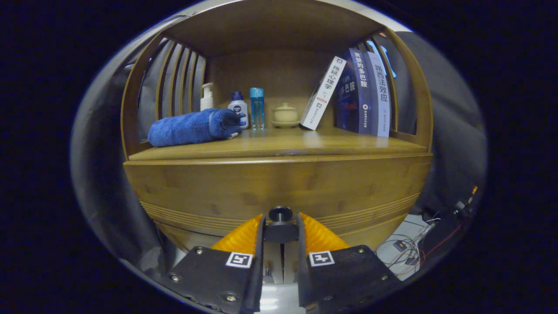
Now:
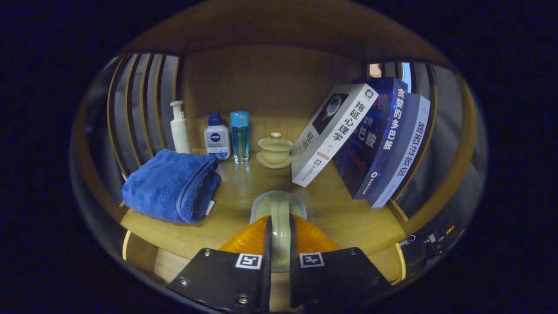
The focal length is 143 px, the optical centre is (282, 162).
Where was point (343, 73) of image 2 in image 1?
[327, 64]
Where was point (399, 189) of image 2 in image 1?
[393, 118]
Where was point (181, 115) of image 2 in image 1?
[210, 94]
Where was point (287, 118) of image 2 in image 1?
[292, 98]
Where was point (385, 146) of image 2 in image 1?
[362, 85]
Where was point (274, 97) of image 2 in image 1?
[280, 83]
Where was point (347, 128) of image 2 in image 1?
[332, 80]
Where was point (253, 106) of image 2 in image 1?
[265, 90]
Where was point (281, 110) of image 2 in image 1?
[287, 92]
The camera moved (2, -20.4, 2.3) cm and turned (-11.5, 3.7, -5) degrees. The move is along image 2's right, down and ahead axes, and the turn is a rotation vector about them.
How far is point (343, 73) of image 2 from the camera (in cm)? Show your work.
Same point in image 1: (327, 64)
Lens distortion: too large to triangulate
Depth by eye ≈ 29.7 cm
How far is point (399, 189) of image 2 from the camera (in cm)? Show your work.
Same point in image 1: (393, 118)
Lens distortion: too large to triangulate
Depth by eye ≈ 20.5 cm
